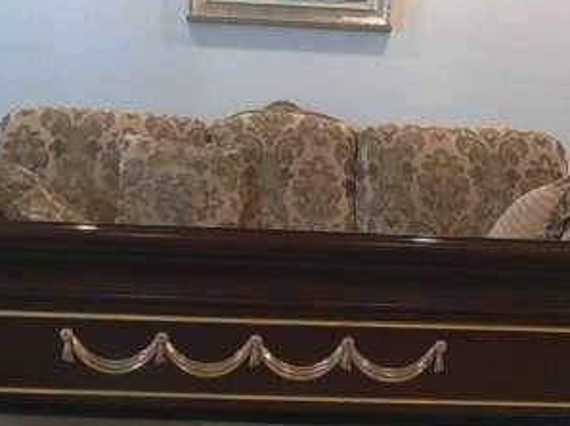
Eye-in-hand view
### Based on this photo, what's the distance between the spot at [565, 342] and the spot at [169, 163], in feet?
6.0

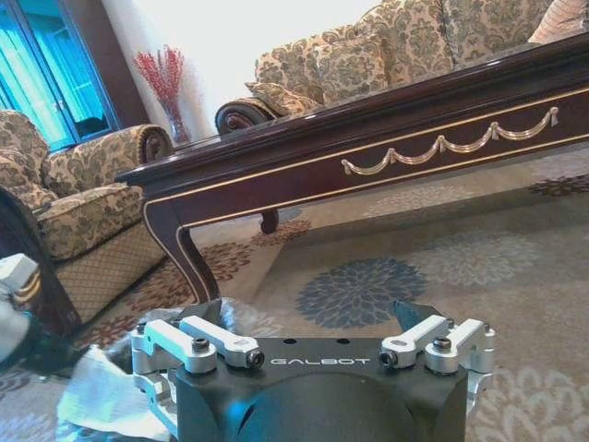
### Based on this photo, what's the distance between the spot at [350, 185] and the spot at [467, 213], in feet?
2.2

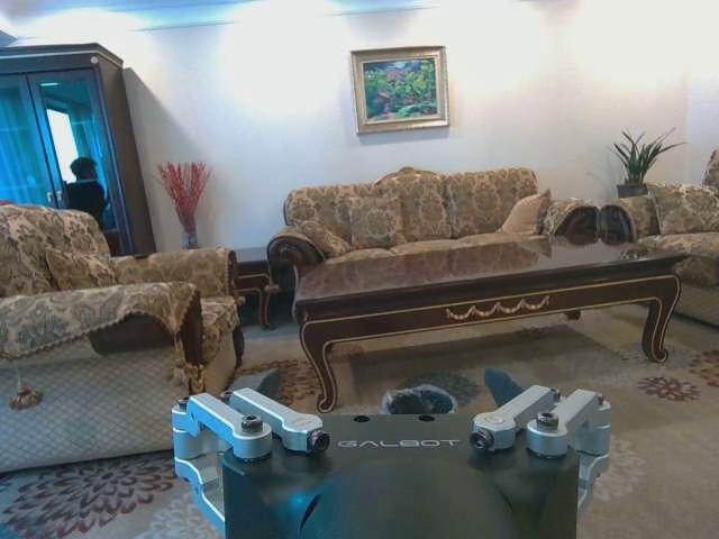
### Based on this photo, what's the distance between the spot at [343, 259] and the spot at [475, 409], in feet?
5.0

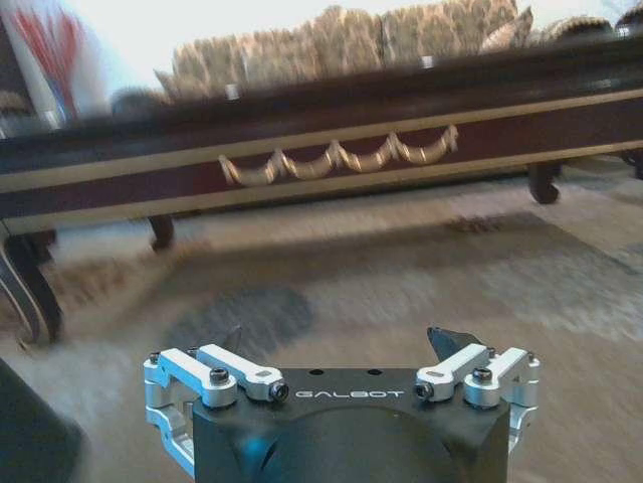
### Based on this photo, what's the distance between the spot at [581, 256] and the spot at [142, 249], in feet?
5.2

